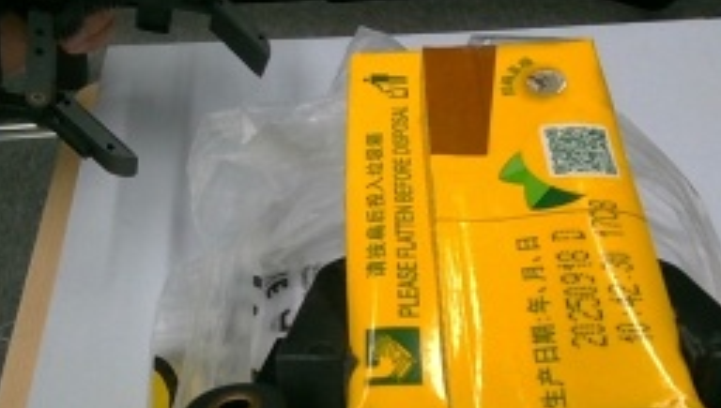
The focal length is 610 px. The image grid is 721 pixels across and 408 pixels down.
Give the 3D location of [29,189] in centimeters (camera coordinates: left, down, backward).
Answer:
(63.8, -2.3, -129.2)

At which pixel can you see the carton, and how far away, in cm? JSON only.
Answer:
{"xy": [508, 243], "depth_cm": 7.5}

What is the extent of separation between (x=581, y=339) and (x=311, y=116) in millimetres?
218

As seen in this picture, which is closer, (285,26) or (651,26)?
(651,26)

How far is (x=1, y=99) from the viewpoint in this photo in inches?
11.72

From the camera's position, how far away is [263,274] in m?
0.318

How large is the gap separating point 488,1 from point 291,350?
4.305 feet

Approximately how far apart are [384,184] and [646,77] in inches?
15.46

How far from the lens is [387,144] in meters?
0.087

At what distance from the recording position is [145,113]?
41.9 cm

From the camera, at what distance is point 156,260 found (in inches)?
13.94

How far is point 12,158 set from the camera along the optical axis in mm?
1340

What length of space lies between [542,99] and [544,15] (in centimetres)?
131.7

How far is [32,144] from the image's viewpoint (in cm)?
136.1

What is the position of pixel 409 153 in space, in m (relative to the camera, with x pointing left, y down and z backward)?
(-0.007, -0.007, -0.085)

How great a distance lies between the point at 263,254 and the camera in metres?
0.314

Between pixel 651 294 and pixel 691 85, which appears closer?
pixel 651 294
